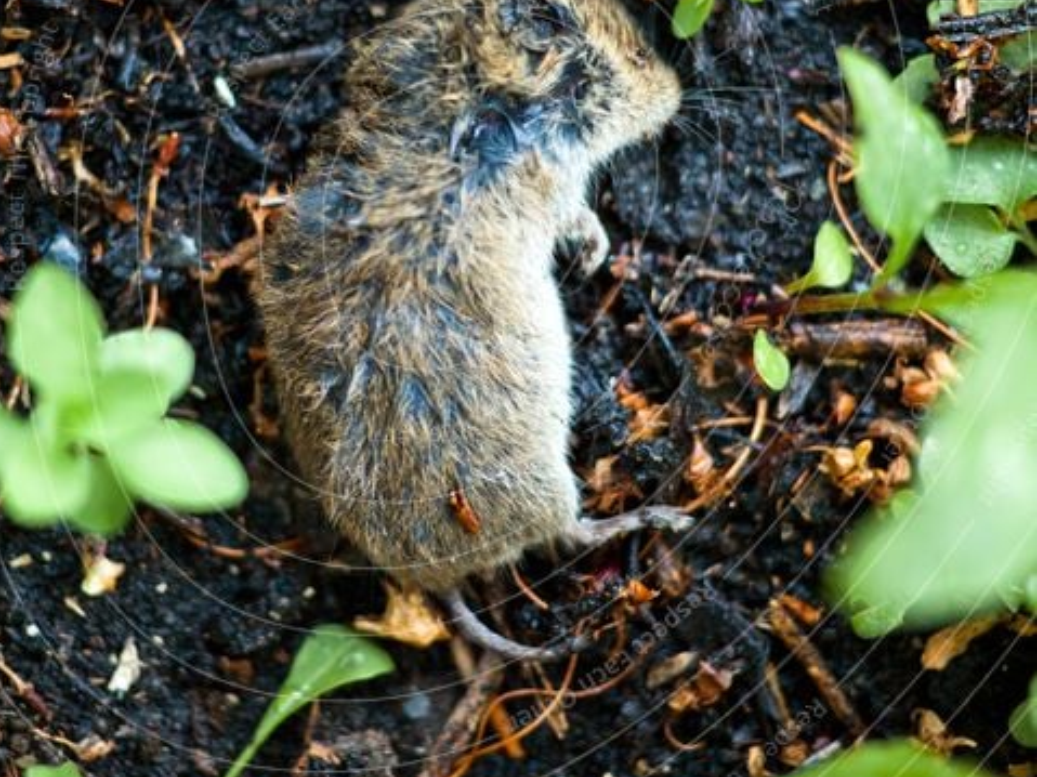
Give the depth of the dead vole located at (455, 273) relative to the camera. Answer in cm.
28.0
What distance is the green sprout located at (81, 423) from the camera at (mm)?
258
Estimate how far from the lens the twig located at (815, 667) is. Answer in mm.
289
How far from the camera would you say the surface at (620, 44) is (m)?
0.291
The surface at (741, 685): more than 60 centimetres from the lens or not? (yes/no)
no
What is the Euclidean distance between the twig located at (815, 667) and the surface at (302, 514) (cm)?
7.2
